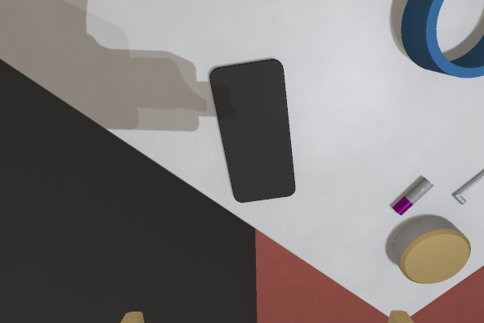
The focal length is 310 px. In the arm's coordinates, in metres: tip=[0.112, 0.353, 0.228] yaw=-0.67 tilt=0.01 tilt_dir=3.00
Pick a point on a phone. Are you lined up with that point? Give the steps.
Phone: at (254, 128)
Where the gripper would land: (258, 139)
Offset right in the image ≈ -0.004 m
Offset up in the image ≈ 0.011 m
Image right, in the arm's axes = (cos(yaw), sin(yaw)) = (cos(-0.67), sin(-0.67)) = (0.784, -0.621)
Image up, in the arm's axes = (-sin(yaw), cos(yaw)) = (0.621, 0.784)
Move = offset right × image right + offset up × image up = -0.004 × (0.784, -0.621) + 0.011 × (0.621, 0.784) = (0.004, 0.011) m
Goal = tip + move = (0.112, 0.353) + (0.004, 0.011) = (0.116, 0.364) m
Length of the move = √(0.004² + 0.011²) = 0.012 m
Lined up (within 0.02 m)? 0.012 < 0.02, so yes
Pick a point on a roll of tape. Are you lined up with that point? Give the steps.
Roll of tape: at (480, 56)
Where the gripper would land: (258, 139)
Offset right in the image ≈ 0.200 m
Offset up in the image ≈ 0.088 m
Image right, in the arm's axes = (cos(yaw), sin(yaw)) = (cos(-0.67), sin(-0.67)) = (0.784, -0.621)
Image up, in the arm's axes = (-sin(yaw), cos(yaw)) = (0.621, 0.784)
Move = offset right × image right + offset up × image up = 0.200 × (0.784, -0.621) + 0.088 × (0.621, 0.784) = (0.211, -0.055) m
Goal = tip + move = (0.112, 0.353) + (0.211, -0.055) = (0.323, 0.298) m
Length of the move = √(0.211² + (-0.055)²) = 0.218 m
Lined up (within 0.02 m)? 0.218 ≥ 0.02, so no
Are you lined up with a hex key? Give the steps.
Hex key: at (470, 185)
Where the gripper would land: (258, 139)
Offset right in the image ≈ 0.250 m
Offset up in the image ≈ -0.050 m
Image right, in the arm's axes = (cos(yaw), sin(yaw)) = (cos(-0.67), sin(-0.67)) = (0.784, -0.621)
Image up, in the arm's axes = (-sin(yaw), cos(yaw)) = (0.621, 0.784)
Move = offset right × image right + offset up × image up = 0.250 × (0.784, -0.621) + (-0.050) × (0.621, 0.784) = (0.165, -0.194) m
Goal = tip + move = (0.112, 0.353) + (0.165, -0.194) = (0.277, 0.159) m
Length of the move = √(0.165² + (-0.194)²) = 0.255 m
Lined up (within 0.02 m)? 0.255 ≥ 0.02, so no
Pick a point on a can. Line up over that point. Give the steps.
Can: at (430, 250)
Where the gripper would land: (258, 139)
Offset right in the image ≈ 0.209 m
Offset up in the image ≈ -0.124 m
Image right, in the arm's axes = (cos(yaw), sin(yaw)) = (cos(-0.67), sin(-0.67)) = (0.784, -0.621)
Image up, in the arm's axes = (-sin(yaw), cos(yaw)) = (0.621, 0.784)
Move = offset right × image right + offset up × image up = 0.209 × (0.784, -0.621) + (-0.124) × (0.621, 0.784) = (0.087, -0.227) m
Goal = tip + move = (0.112, 0.353) + (0.087, -0.227) = (0.199, 0.126) m
Length of the move = √(0.087² + (-0.227)²) = 0.243 m
Already lined up (within 0.02 m)? 0.243 ≥ 0.02, so no
